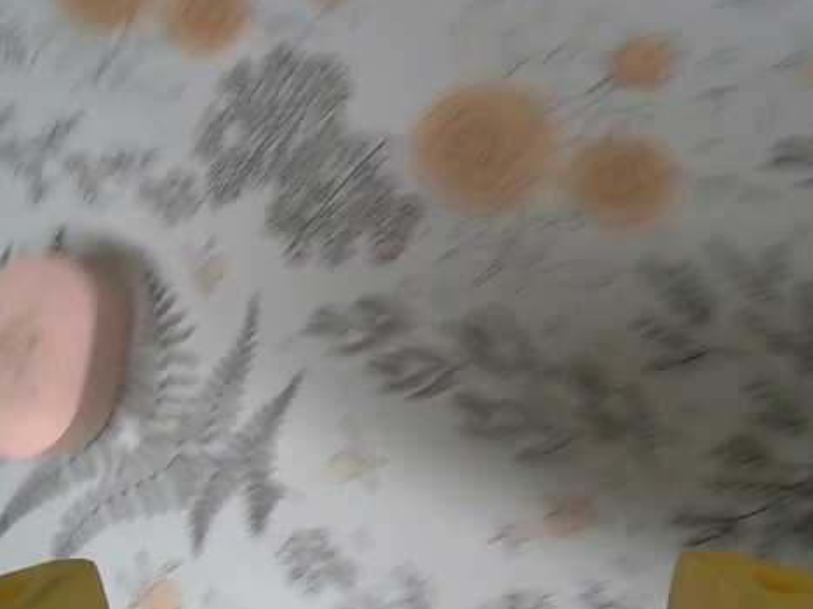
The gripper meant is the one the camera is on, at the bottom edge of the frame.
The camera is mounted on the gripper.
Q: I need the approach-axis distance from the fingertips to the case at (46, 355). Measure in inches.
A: 4.0in
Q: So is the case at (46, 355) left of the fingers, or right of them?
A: left
